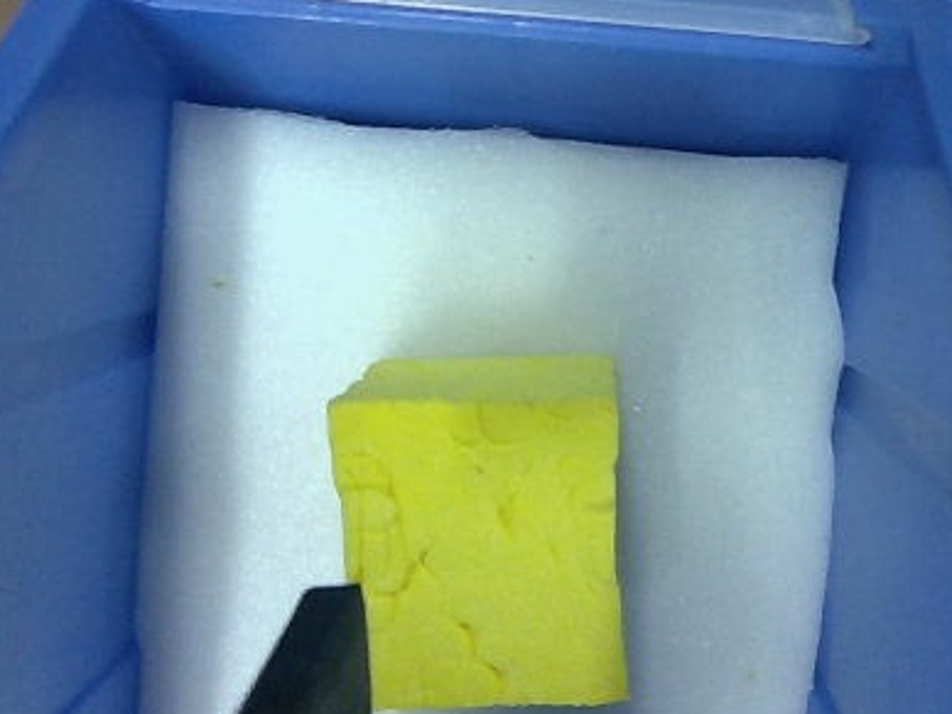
**i wonder if the yellow block is wider than 7 centimeters
Format: JSON**
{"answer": false}

**What's the depth to the yellow block? In centimeters, please. Format: JSON**
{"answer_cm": 22.4}

